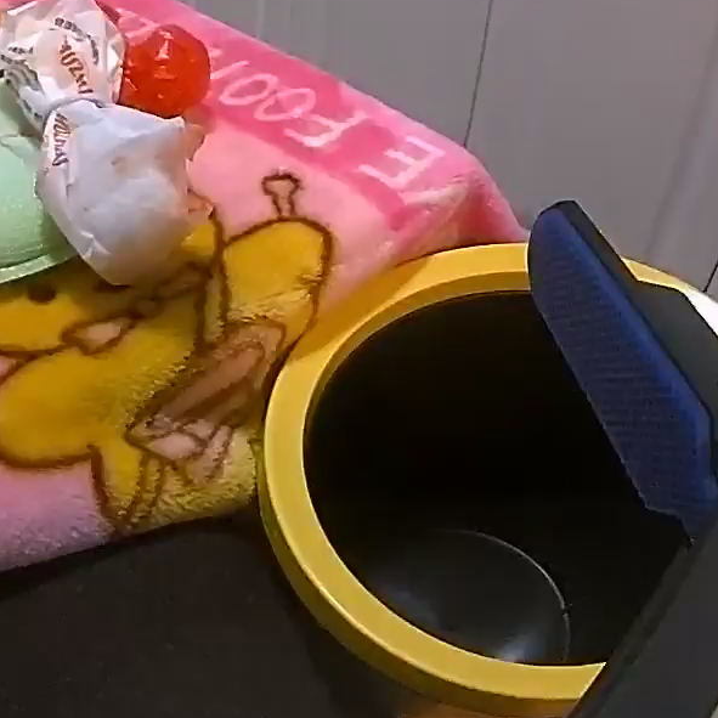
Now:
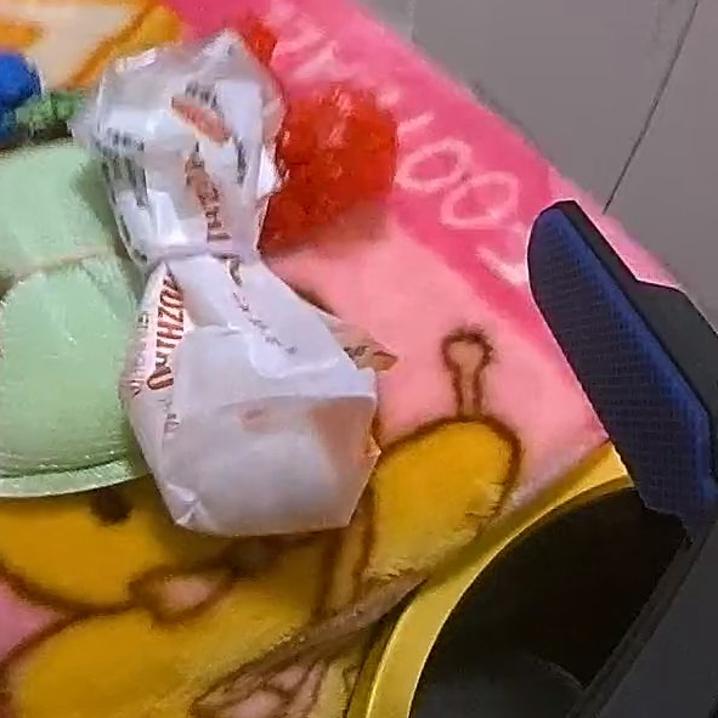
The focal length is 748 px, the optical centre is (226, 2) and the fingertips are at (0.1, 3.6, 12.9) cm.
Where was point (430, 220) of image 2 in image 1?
[247, 118]
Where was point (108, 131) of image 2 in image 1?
[8, 49]
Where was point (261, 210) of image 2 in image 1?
[112, 79]
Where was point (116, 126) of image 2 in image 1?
[12, 46]
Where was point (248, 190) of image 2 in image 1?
[102, 67]
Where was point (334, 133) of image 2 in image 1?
[161, 51]
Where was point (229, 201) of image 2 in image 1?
[90, 71]
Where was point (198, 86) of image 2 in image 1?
[63, 20]
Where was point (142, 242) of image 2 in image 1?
[38, 106]
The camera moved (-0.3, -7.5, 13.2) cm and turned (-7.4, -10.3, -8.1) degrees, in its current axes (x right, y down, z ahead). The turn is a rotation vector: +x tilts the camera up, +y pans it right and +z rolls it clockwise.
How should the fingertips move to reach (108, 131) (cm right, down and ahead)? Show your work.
Match in image 1: (8, 49)
Lens distortion: small
Without the rotation = (8, 49) rotated by (7.4, 10.3, 8.1) degrees = (150, -69)
Shift in y = -69 − 131 = -200 px
Pixels from centre = -69 − 2 = -71 px
Depth = (focal length × move down − pixels from centre × move ahead) / shift = (748 × (-7.5) − (-71) × 13.2) / (-200) = (-5610 − (-937.2)) / (-200) = -4672.8 / (-200) = 23.4 cm
Right of the camera = (x − centre x) × depth / focal length = (108 − 226) × 23.4 / 748 = -3.7 cm
Down from the camera = (y − centre y) × depth / focal length = (131 − 2) × 23.4 / 748 = 4.0 cm
From the fingertips = (right, down, depth) − fingertips = (-3.7, 4.0, 23.4) − (0.1, 3.6, 12.9) = (-3.8, 0.4, 10.5) cm
Would the fingertips close on that exact spot? no
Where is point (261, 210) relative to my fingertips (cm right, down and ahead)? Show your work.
Match in image 1: (112, 79)
Lens distortion: small
Without the rotation = (112, 79) rotated by (7.4, 10.3, 8.1) degrees = (245, -25)
Shift in y = -25 − 210 = -235 px
Pixels from centre = -25 − 2 = -27 px
Depth = (focal length × move down − pixels from centre × move ahead) / shift = (748 × (-7.5) − (-27) × 13.2) / (-235) = (-5610 − (-356.4)) / (-235) = -5253.6 / (-235) = 22.4 cm
Right of the camera ≈ 1.1 cm
Down from the camera ≈ 6.4 cm
From the fingertips = (right, down, depth) − fingertips = (1.1, 6.4, 22.4) − (0.1, 3.6, 12.9) = (1.0, 2.8, 9.5) cm
Would the fingertips close on that exact spot? no
